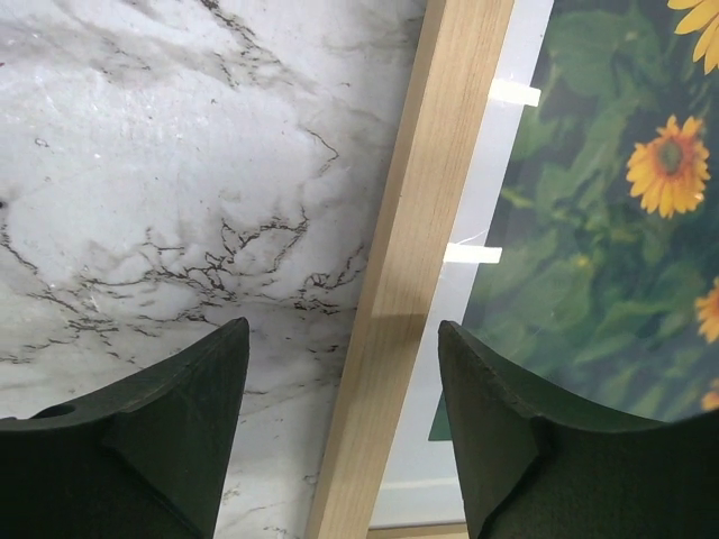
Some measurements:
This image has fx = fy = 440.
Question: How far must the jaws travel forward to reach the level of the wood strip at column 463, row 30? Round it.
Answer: About 0.06 m.

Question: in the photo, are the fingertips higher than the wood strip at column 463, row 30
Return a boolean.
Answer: False.

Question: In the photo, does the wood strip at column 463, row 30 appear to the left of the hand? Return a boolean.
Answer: False

